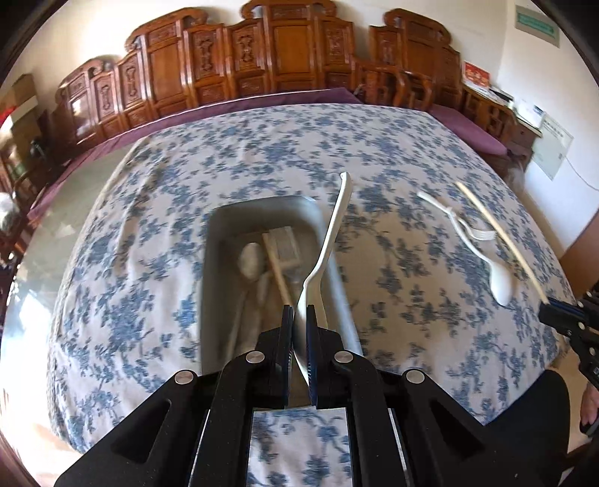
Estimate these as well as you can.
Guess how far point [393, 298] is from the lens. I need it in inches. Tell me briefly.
Along the camera's viewing axis, point [393, 298] is 9.3 inches out.

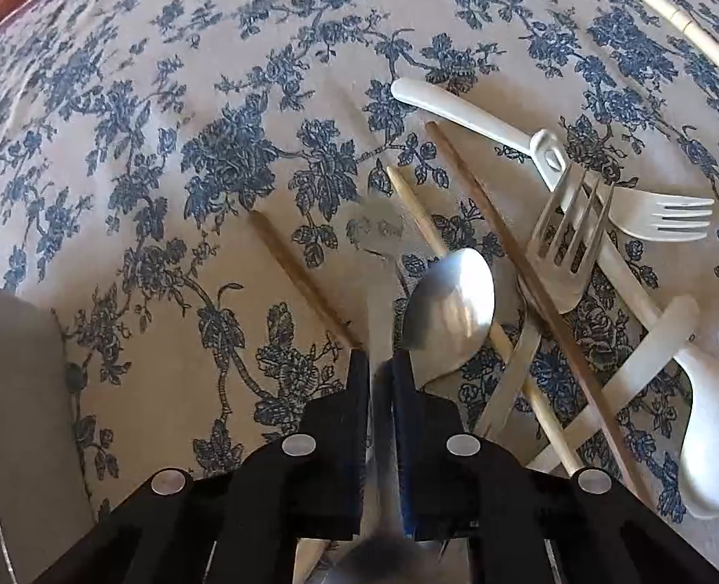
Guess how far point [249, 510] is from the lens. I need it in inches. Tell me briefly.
Along the camera's viewing axis, point [249, 510] is 2.6 inches out.

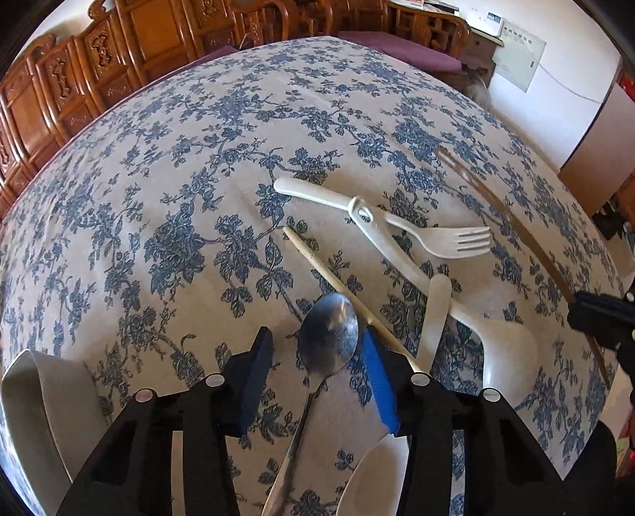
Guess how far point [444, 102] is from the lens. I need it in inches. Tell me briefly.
Along the camera's viewing axis, point [444, 102] is 10.0 inches out.

